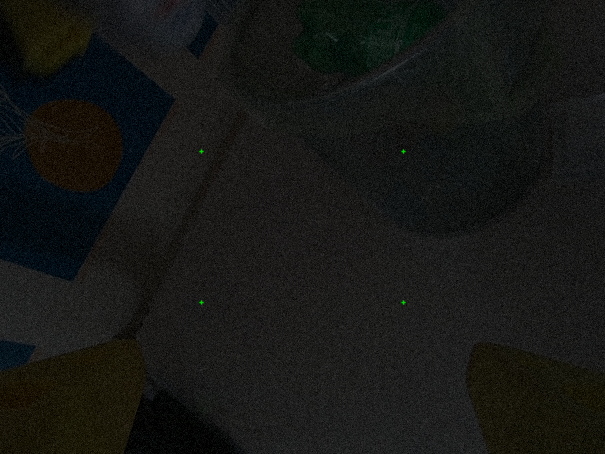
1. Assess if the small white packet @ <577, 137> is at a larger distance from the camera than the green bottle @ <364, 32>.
Yep.
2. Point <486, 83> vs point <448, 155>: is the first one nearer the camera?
Yep.
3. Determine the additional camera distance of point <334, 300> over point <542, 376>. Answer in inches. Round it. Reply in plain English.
It's 17 inches deeper.
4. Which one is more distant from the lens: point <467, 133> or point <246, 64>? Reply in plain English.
Point <246, 64> sits farther back.
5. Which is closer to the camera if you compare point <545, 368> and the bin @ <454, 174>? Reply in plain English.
That's point <545, 368>.
